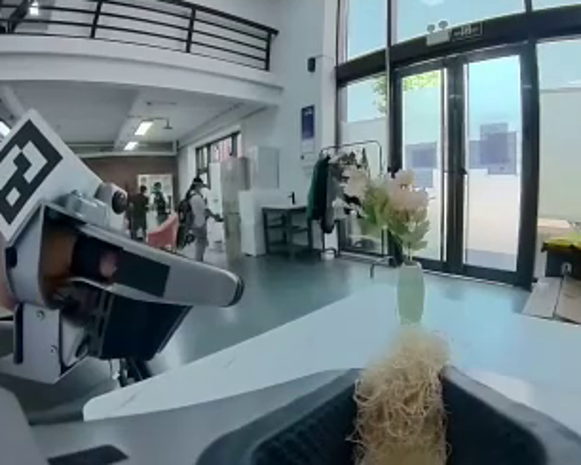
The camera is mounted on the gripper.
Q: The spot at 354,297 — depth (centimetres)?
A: Approx. 70.7 centimetres
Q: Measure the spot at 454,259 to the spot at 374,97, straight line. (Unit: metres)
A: Approx. 2.163 metres
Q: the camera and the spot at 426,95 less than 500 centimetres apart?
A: Yes
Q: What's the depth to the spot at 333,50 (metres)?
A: Approx. 3.555 metres
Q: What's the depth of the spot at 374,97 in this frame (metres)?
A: Approx. 3.204 metres
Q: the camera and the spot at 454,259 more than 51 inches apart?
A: Yes
